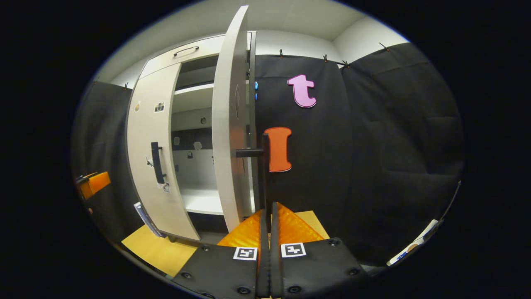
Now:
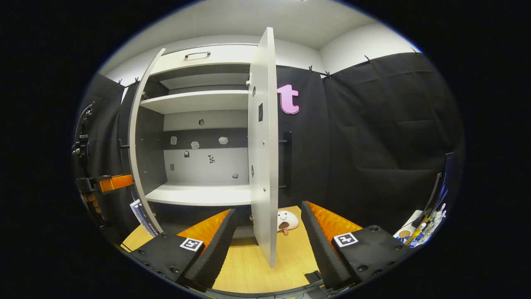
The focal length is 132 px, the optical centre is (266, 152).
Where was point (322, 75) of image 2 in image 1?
[339, 65]
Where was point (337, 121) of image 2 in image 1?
[360, 115]
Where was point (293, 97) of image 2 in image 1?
[309, 88]
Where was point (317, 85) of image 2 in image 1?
[335, 75]
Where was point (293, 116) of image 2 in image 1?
[310, 110]
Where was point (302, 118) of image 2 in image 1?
[320, 112]
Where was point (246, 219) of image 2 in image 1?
hidden
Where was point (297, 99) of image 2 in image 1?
[313, 90]
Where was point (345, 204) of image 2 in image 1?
[365, 211]
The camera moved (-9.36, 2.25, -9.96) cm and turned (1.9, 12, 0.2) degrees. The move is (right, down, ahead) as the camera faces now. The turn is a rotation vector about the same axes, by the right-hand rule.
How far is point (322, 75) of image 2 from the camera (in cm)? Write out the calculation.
Match in image 1: (339, 65)
Lens distortion: too large to triangulate
Depth ≈ 102.7 cm
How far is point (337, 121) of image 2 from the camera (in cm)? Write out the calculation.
Match in image 1: (360, 115)
Lens distortion: too large to triangulate
Depth ≈ 98.8 cm
